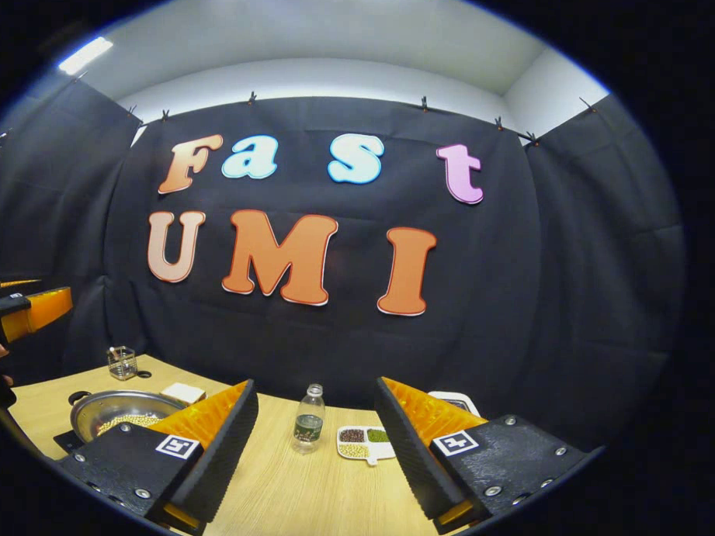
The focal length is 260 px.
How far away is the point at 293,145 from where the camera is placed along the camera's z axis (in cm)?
79.3

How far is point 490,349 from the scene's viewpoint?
30.30 inches

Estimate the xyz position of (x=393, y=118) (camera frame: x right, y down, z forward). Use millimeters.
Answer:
(180, -688, 837)

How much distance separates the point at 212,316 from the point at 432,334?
0.740m

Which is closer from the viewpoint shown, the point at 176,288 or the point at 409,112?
the point at 176,288

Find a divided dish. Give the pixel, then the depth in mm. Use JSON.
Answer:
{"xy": [362, 442], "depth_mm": 473}

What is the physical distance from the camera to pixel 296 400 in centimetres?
72.6

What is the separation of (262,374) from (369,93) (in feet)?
4.688

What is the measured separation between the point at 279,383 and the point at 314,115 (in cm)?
115.5

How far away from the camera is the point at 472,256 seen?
80.0cm

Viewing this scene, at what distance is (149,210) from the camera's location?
2.414 feet

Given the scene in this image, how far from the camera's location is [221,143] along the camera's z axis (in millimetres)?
788

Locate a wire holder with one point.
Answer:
(123, 362)

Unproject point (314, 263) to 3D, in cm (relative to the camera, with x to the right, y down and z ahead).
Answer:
(-13.1, -1.6, 75.9)

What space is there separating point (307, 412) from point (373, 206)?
685 millimetres

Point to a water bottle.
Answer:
(310, 418)

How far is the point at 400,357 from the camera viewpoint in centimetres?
75.8

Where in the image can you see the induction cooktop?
(69,439)

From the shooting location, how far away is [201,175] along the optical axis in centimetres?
76.7

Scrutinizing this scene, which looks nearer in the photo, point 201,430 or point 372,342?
point 201,430

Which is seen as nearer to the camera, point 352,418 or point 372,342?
point 352,418

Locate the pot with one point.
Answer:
(114, 409)
